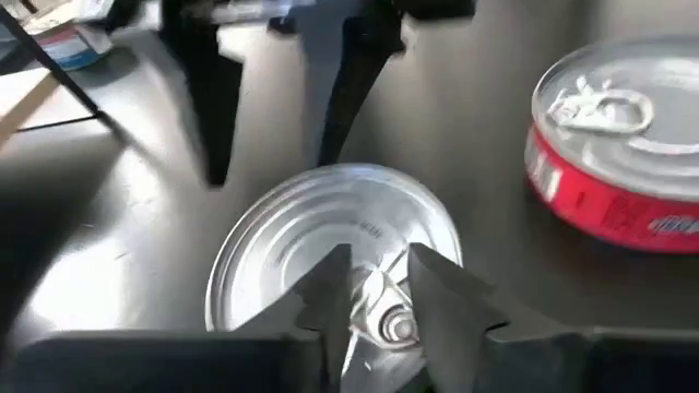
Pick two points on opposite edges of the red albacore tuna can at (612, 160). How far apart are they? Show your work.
True span ≈ 7.2 cm
Edge pixels: (612, 44), (612, 242)
Span in the image = 242 - 44 = 198 px
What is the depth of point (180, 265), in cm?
15.9
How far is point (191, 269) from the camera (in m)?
0.157
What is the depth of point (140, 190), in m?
0.197
